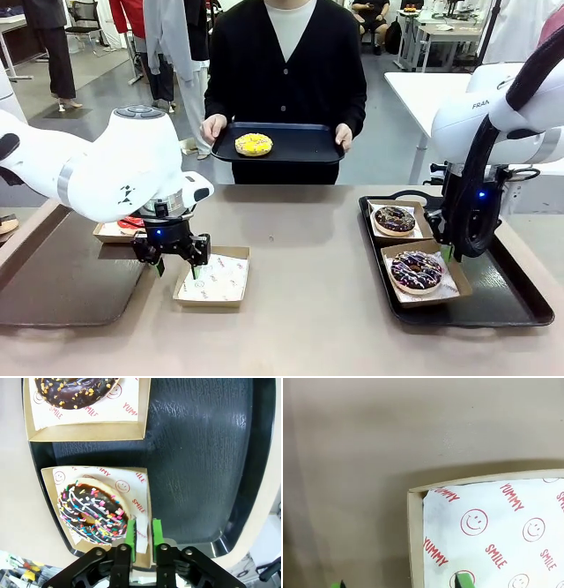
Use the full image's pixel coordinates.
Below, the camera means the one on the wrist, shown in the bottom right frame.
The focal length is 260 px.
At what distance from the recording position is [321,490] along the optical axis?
15.0cm

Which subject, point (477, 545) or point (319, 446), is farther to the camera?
point (477, 545)

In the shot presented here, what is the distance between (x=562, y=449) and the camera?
0.164m

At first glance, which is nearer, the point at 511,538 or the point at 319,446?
the point at 319,446

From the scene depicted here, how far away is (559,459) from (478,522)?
7.4 cm

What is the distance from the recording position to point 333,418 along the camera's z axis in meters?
0.144

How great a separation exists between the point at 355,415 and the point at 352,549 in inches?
3.33

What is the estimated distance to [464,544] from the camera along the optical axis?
166mm

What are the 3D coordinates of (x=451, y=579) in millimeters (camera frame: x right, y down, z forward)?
(20, 66, 171)

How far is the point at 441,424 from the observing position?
15.1 centimetres

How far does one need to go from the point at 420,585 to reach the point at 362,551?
4.4cm

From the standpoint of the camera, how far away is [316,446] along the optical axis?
14.5cm

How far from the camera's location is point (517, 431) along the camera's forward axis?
6.20 inches

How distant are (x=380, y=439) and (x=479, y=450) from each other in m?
0.060

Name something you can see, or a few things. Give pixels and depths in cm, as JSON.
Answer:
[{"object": "empty box", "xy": [513, 567], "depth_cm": 17.2}]

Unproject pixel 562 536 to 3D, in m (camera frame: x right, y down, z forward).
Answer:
(0.101, 0.037, 0.166)

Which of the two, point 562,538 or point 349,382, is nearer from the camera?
point 349,382

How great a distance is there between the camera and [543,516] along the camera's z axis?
0.163m
